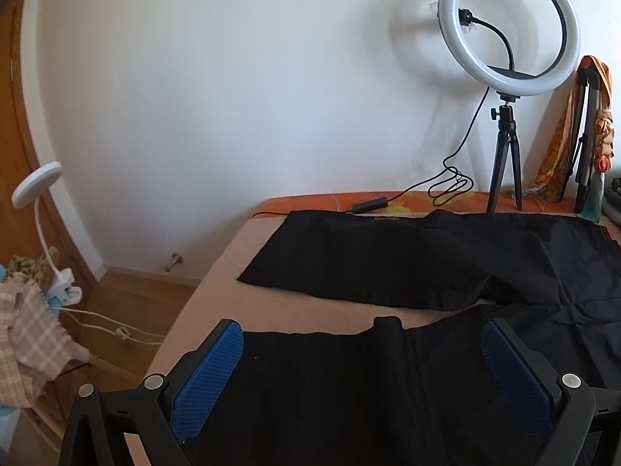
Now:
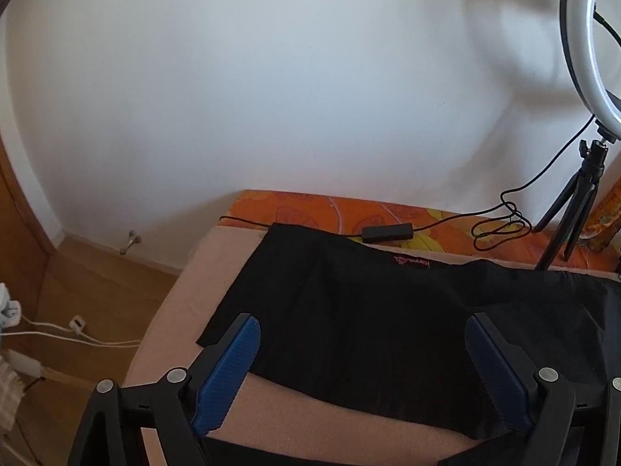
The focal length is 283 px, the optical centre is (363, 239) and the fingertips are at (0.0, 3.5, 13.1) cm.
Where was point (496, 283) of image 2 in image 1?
[447, 221]
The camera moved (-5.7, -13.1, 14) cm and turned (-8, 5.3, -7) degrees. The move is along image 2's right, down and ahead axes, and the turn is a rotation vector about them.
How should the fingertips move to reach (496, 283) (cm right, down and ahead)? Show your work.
In image 1: (447, 221)
Lens distortion: significant, but it mostly cancels in the depth
Without the rotation = (447, 221) rotated by (8, -5.3, 7) degrees = (424, 190)
Disparity in y = 190 - 283 = -93 px
Pixels from centre = 190 - 239 = -49 px
Depth = (focal length * move down - pixels from centre * move ahead) / disparity = (283 * (-13.1) - (-49) * 14) / (-93) = (-3707.3 - (-686)) / (-93) = -3021.3 / (-93) = 32.5 cm
Right of the camera ~ 16.7 cm
Down from the camera ~ 5.5 cm
From the fingertips = (right, down, depth) - fingertips = (16.7, 5.5, 32.5) - (0.0, 3.5, 13.1) = (16.7, 2.0, 19.4) cm
Would the fingertips close on that exact spot? no
